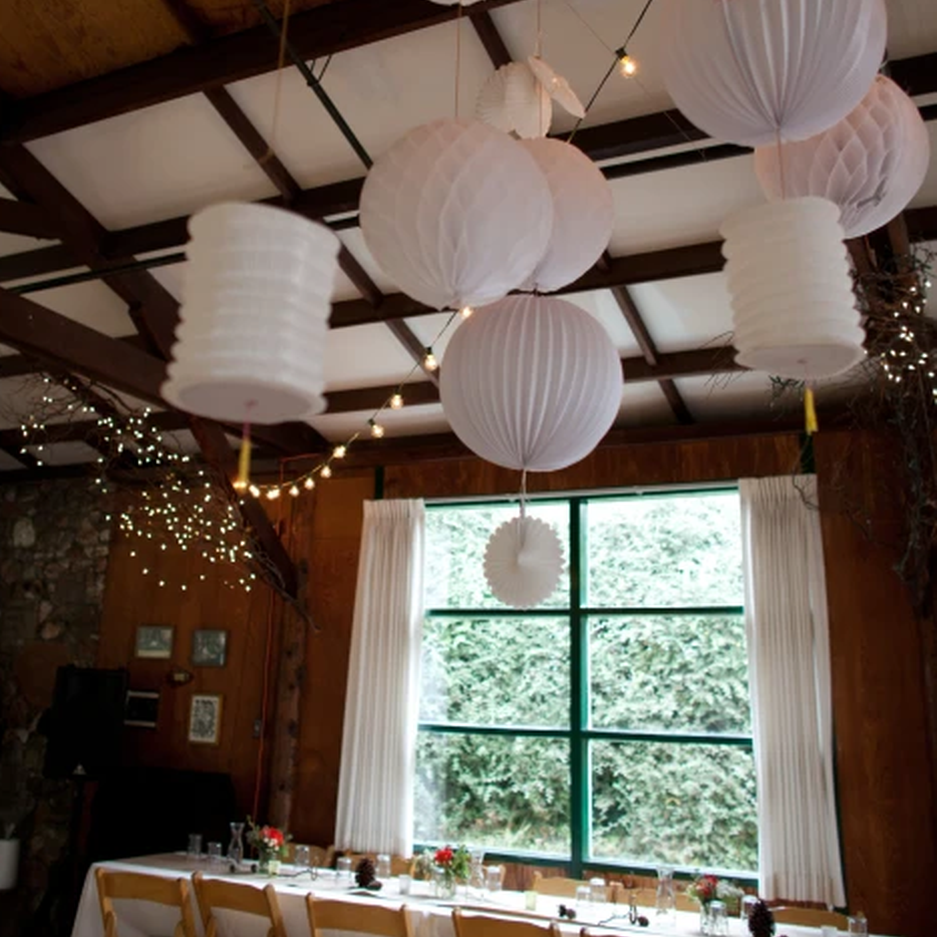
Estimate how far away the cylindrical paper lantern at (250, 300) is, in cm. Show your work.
Edges: (250, 203), (250, 425)
Actual size ≈ 31.1 cm
Apparent size = 425 - 203 = 222 px
Focal length ≈ 1080 px
Depth = focal length · actual size / apparent size = 1080 · 31.1 / 222 = 151.3 cm
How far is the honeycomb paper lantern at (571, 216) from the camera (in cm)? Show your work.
Edges: (551, 138), (555, 292)
Actual size ≈ 37.8 cm
Apparent size = √((555 - 551)² + (292 - 138)²) = 154 px
Depth = focal length · actual size / apparent size = 1080 · 37.8 / 154 = 265.1 cm
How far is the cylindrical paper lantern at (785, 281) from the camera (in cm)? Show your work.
Edges: (806, 197), (806, 385)
Actual size ≈ 32.5 cm
Apparent size = 385 - 197 = 188 px
Depth = focal length · actual size / apparent size = 1080 · 32.5 / 188 = 186.7 cm
